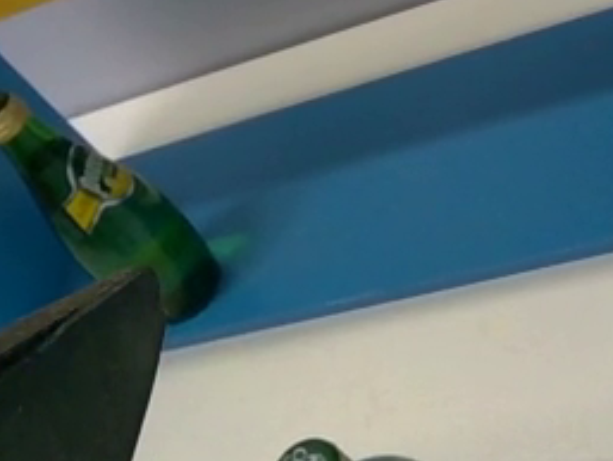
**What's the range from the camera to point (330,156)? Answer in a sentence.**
As far as I can tell, point (330,156) is 67.7 cm from the camera.

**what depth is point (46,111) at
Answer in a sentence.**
Point (46,111) is at a depth of 76.0 cm.

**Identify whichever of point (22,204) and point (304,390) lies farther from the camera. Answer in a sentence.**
Of point (22,204) and point (304,390), the more distant from the viewpoint is point (22,204).

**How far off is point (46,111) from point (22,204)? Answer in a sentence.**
A string stretched from point (22,204) to point (46,111) would measure 8.3 cm.

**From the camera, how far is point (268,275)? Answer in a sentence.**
Point (268,275) sits 63.4 cm from the camera.

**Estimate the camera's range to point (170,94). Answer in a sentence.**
Point (170,94) lies at roughly 85.6 cm from the camera.

